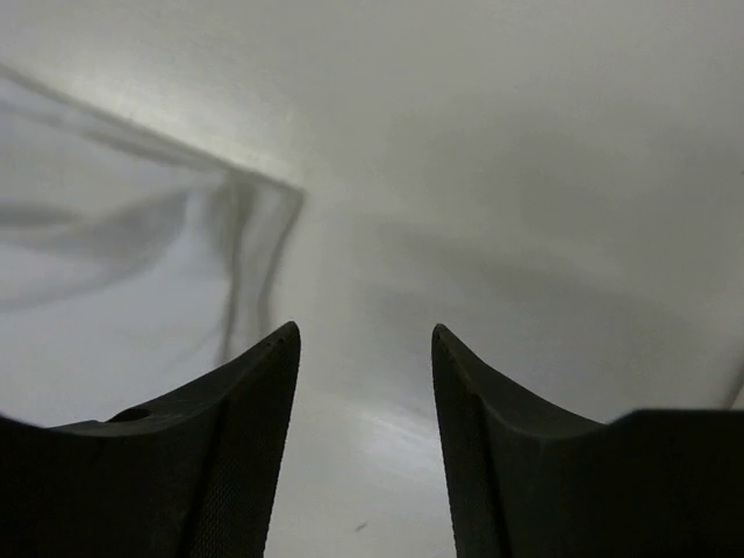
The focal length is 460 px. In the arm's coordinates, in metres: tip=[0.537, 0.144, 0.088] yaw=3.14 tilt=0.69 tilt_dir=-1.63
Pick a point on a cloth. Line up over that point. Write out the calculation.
Cloth: pixel (141, 243)
Where the gripper would land: (364, 290)
Error right in the picture ≈ -0.101 m
Error up in the picture ≈ 0.023 m
Picture right, in the arm's axes = (cos(yaw), sin(yaw)) = (cos(3.14), sin(3.14)) = (-1.000, 0.002)
Picture up, in the arm's axes = (-sin(yaw), cos(yaw)) = (-0.002, -1.000)
Move = error right × picture right + error up × picture up = -0.101 × (-1.000, 0.002) + 0.023 × (-0.002, -1.000) = (0.101, -0.023) m
Goal = tip + move = (0.537, 0.144) + (0.101, -0.023) = (0.638, 0.121) m
Distance to move = √(0.101² + (-0.023)²) = 0.104 m
Already lined up (within 0.02 m)? 0.104 ≥ 0.02, so no
